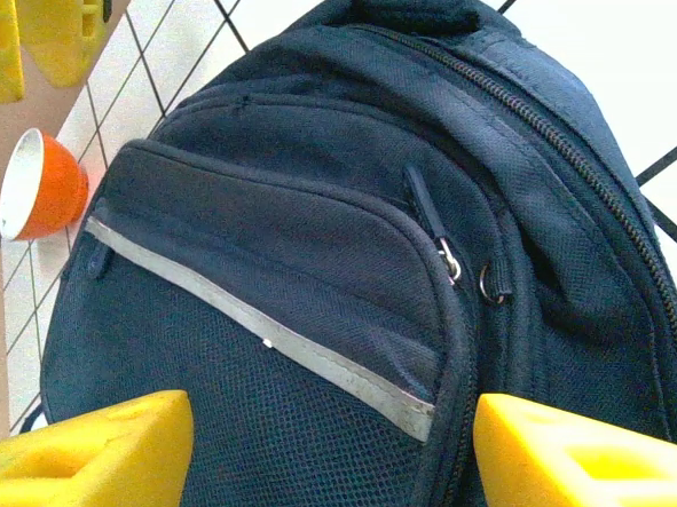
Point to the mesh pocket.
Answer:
[306,446]

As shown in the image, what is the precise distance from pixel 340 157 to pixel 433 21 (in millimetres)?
57

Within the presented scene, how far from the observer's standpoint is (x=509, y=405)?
0.085 m

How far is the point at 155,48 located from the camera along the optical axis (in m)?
0.427

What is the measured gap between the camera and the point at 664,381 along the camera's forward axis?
0.386ft

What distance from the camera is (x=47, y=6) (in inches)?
7.44

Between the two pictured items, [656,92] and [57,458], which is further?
[656,92]

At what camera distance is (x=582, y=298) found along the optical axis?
4.80 inches

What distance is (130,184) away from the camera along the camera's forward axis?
0.227 m

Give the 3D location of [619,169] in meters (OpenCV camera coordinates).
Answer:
(0.075, -0.022, 0.122)

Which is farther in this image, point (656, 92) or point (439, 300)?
point (656, 92)

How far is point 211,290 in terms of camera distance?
173mm

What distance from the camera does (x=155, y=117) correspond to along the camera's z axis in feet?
1.325

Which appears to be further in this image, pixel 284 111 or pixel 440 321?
pixel 284 111

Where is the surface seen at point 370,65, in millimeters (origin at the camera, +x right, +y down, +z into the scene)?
(11, -65, 158)

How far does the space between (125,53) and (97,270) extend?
1.114 ft

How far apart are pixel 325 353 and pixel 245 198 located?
0.225 feet

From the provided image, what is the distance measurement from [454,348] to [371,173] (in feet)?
0.219
